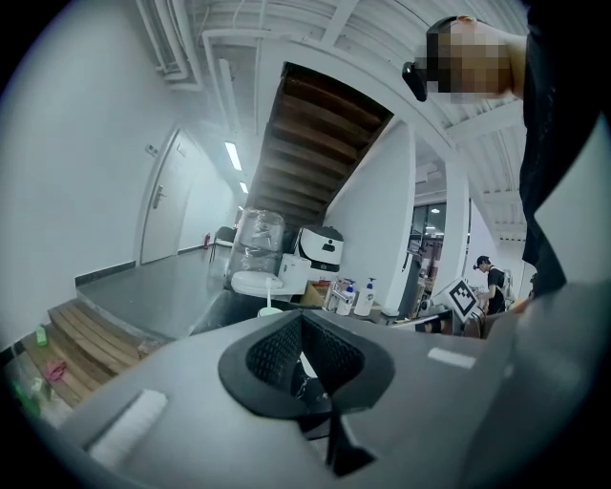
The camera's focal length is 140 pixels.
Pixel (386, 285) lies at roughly 1.16 meters from the camera.
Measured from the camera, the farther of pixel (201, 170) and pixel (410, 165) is pixel (201, 170).
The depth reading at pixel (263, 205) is 2.52 meters.
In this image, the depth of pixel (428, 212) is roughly 6.24 meters.
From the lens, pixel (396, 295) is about 1.43 meters away.
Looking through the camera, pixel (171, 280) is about 1.51 meters away.
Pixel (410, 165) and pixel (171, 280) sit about 3.13 meters from each other.
